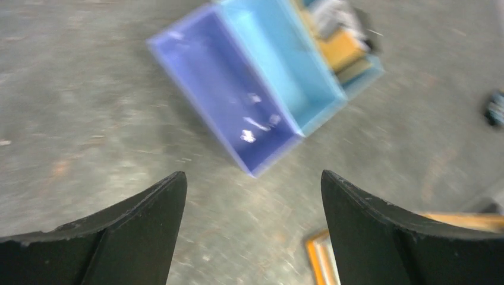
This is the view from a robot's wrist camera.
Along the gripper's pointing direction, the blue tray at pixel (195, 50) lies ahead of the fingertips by 20.8 cm.
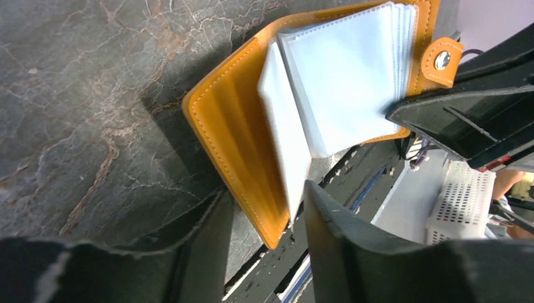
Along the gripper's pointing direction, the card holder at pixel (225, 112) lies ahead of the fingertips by 0.7 cm.
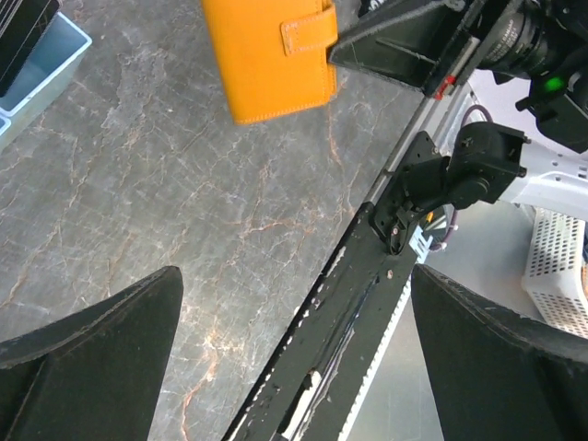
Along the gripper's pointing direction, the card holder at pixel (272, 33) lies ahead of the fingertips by 16.8 cm.
